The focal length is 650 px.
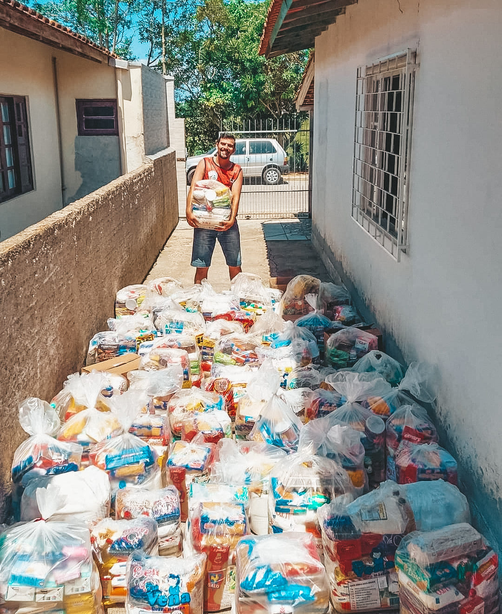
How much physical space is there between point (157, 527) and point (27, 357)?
1369 mm

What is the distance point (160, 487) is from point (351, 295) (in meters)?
3.58

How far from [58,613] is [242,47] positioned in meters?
24.3

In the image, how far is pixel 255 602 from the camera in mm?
2570

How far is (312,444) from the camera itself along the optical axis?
3369 millimetres

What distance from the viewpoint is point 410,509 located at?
286 centimetres

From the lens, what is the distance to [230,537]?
116 inches

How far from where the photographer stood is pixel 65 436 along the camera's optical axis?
365 cm

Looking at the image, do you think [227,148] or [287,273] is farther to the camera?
[287,273]

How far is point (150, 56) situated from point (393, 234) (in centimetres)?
2941

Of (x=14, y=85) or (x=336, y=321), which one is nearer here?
(x=336, y=321)

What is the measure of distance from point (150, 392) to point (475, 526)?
210 cm

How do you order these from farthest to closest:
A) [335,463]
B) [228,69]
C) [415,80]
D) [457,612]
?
[228,69] > [415,80] > [335,463] > [457,612]

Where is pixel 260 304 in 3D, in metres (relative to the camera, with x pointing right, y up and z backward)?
(0.08, 0.03, -6.05)

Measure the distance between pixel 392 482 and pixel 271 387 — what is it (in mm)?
1144

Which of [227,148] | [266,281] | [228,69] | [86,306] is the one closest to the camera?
[86,306]

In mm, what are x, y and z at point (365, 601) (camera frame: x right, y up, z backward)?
(488, -1259, -2783)

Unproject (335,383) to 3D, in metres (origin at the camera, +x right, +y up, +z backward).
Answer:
(0.50, -0.45, -3.86)

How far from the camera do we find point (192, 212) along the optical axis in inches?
260

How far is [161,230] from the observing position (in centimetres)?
1050

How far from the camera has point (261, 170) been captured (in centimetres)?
1884

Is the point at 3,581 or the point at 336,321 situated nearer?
the point at 3,581

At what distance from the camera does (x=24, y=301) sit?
3.74 metres
